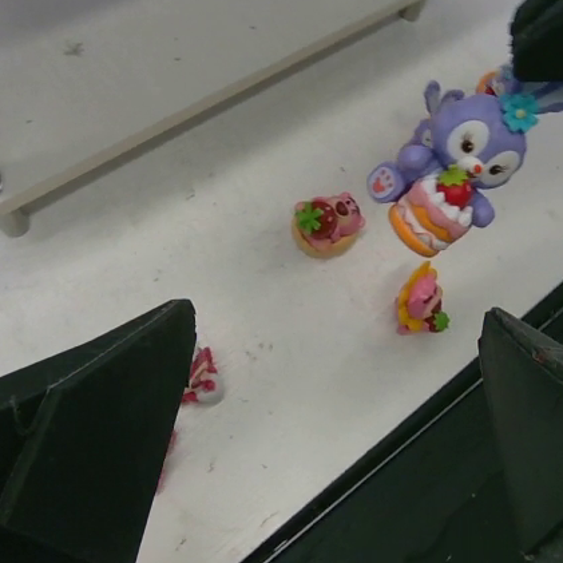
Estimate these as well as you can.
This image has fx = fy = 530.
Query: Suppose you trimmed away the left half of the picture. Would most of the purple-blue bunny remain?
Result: yes
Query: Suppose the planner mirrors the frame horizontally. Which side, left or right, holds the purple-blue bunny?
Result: left
